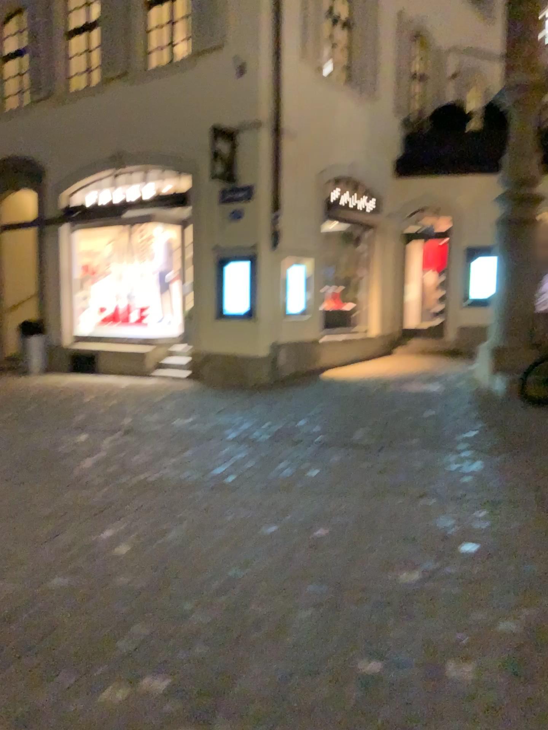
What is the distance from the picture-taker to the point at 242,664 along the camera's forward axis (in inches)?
85.7

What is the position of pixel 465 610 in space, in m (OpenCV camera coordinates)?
(0.82, 1.07, 2.57)

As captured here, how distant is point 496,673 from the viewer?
84.0 inches

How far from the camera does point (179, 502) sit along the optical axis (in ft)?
13.5

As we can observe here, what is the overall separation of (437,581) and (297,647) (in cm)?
87

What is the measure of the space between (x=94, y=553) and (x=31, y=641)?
0.84m

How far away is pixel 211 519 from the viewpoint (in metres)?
3.73

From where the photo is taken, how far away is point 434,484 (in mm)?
4418

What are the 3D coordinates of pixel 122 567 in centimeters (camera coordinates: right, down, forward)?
(-74, 104, 300)

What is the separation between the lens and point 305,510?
154 inches

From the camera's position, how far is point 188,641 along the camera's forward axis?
2.32 metres

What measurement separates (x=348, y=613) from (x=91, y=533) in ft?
5.40

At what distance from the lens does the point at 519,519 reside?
367cm

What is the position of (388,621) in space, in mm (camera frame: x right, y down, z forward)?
(470, 1080, 2475)

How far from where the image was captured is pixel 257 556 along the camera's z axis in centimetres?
314
